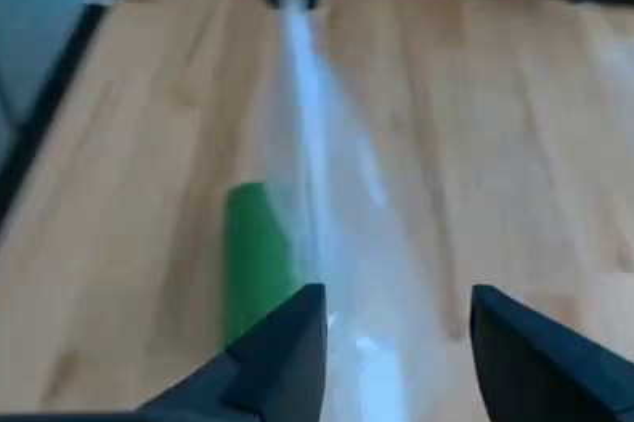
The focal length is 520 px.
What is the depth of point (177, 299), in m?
0.293
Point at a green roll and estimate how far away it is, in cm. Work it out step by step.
Location: (259, 281)
Endpoints: (223, 263), (291, 263)
Span in pixels = 291 - 223 = 68 px
Physical span ≈ 3.6 cm
Depth = focal length · physical span / span in pixels = 520 · 3.6 / 68 = 27.5 cm
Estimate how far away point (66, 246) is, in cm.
30.2
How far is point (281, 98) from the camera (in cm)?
40.2
